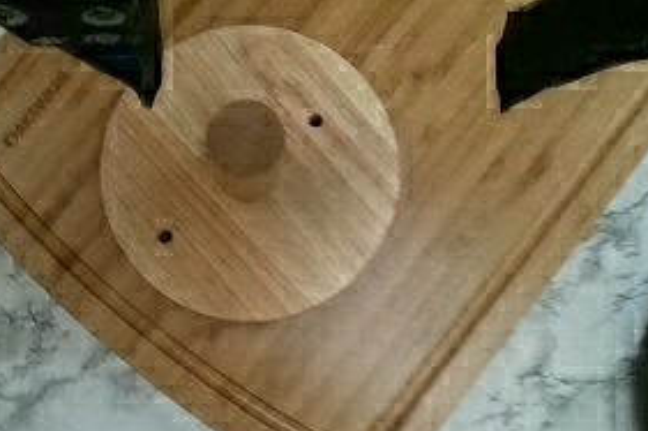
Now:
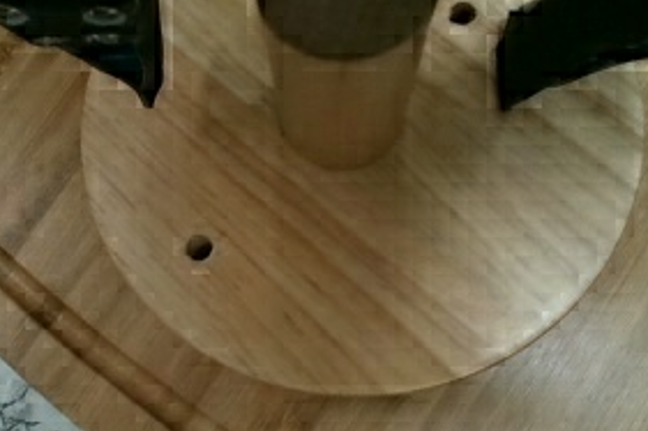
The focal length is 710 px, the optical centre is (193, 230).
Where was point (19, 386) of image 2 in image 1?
[47, 303]
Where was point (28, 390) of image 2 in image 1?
[52, 306]
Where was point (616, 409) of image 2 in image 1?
[375, 336]
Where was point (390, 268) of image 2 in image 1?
[265, 256]
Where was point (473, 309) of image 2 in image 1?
[304, 281]
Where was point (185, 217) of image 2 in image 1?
[158, 218]
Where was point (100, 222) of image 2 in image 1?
[109, 217]
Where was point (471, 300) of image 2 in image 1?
[303, 277]
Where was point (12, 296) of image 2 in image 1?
[49, 250]
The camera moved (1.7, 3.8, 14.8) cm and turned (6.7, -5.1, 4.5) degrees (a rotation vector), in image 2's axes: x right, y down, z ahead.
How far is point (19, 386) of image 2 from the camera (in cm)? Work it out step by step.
Match in image 1: (47, 303)
Lens distortion: small
With the camera's turn undone = (47, 303) rotated by (-6.7, 5.1, -4.5) degrees = (119, 396)
Shift in x = 119 - 19 = 100 px
Pixels from centre = 119 - 193 = -74 px
Depth = (focal length * move right - pixels from centre * move ahead) / shift = (710 * 1.7 - (-74) * 14.8) / 100 = (1207 - (-1095.2)) / 100 = 2302.2 / 100 = 23.0 cm
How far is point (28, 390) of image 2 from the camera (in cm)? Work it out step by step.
Match in image 1: (52, 306)
Lens distortion: small
With the camera's turn undone = (52, 306) rotated by (-6.7, 5.1, -4.5) degrees = (124, 398)
Shift in x = 124 - 28 = 96 px
Pixels from centre = 124 - 193 = -69 px
Depth = (focal length * move right - pixels from centre * move ahead) / shift = (710 * 1.7 - (-69) * 14.8) / 96 = (1207 - (-1021.2)) / 96 = 2228.2 / 96 = 23.2 cm
